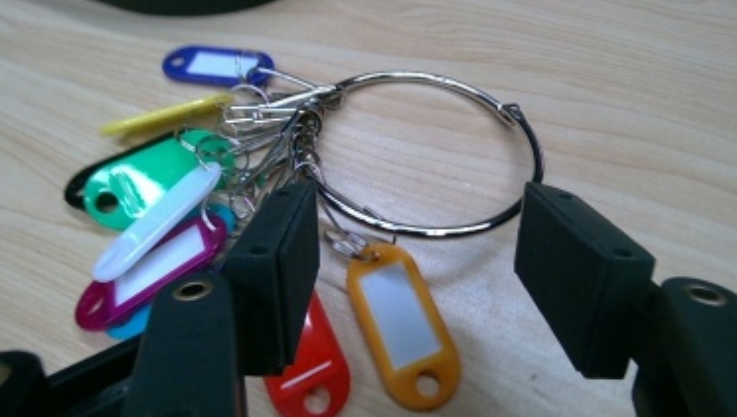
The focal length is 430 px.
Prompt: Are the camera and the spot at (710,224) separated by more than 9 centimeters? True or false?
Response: true

